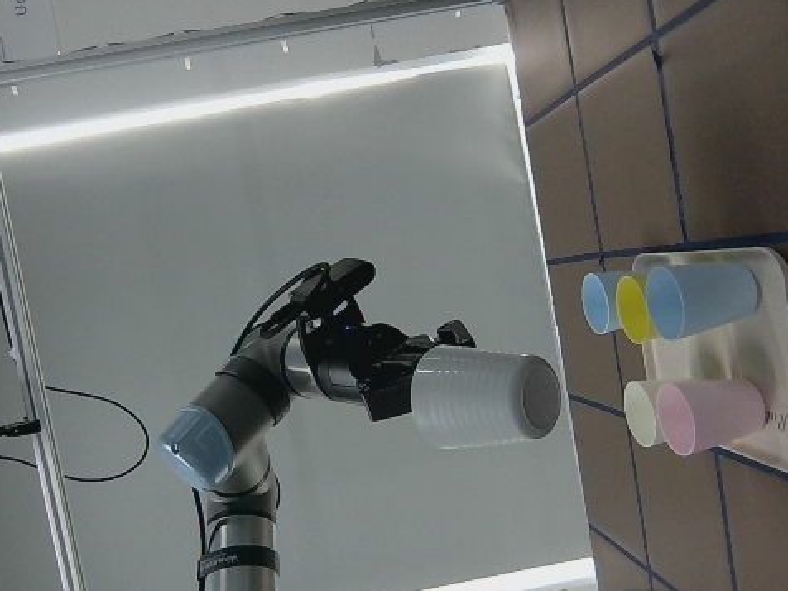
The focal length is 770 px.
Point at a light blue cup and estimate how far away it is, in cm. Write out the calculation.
Position in the image: (692, 298)
Edge pixels: (700, 263), (706, 330)
Span in the image = √((706 − 700)² + (330 − 263)²) = 67 px
Actual span ≈ 6.7 cm
Depth = focal length × actual span ÷ span in the image = 770 × 6.7 ÷ 67 = 77.0 cm
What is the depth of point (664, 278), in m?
0.769
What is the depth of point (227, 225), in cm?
251.3
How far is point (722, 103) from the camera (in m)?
0.757
